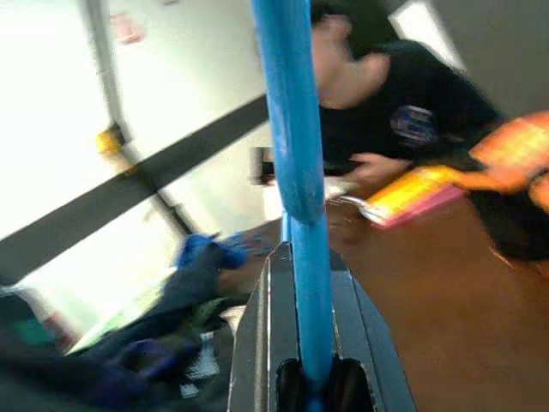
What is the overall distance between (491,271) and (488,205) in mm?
78

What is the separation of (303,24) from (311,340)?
5.5cm

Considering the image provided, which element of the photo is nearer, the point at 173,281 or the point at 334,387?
the point at 334,387

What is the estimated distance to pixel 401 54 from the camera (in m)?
0.834

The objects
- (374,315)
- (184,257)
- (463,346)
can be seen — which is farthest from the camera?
(184,257)

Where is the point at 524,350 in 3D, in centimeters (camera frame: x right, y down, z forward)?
(17.1, 10.5, 23.7)

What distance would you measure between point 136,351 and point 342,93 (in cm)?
70.6

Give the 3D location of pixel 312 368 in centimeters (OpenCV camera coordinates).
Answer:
(0.7, 3.2, 6.6)

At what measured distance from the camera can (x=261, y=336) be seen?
7.0cm

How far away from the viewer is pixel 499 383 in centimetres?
22.7

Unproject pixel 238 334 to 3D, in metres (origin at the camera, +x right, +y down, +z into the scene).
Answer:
(-0.008, 0.028, 0.072)

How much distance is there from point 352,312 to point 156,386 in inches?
15.53

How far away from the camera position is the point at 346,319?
0.073 m

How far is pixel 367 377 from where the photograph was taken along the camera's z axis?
0.064m

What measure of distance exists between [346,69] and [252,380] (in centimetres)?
85.1

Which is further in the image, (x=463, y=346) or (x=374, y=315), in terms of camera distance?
(x=463, y=346)

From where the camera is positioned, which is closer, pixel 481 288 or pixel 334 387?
pixel 334 387

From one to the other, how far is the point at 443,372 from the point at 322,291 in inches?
9.99

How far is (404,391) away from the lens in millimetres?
64

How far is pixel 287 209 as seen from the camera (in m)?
0.061

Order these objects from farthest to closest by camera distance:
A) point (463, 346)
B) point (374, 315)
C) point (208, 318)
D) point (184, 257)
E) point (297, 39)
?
point (184, 257) > point (208, 318) > point (463, 346) > point (374, 315) > point (297, 39)

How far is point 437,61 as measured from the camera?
837 mm

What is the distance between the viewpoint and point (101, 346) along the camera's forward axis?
44.2 centimetres
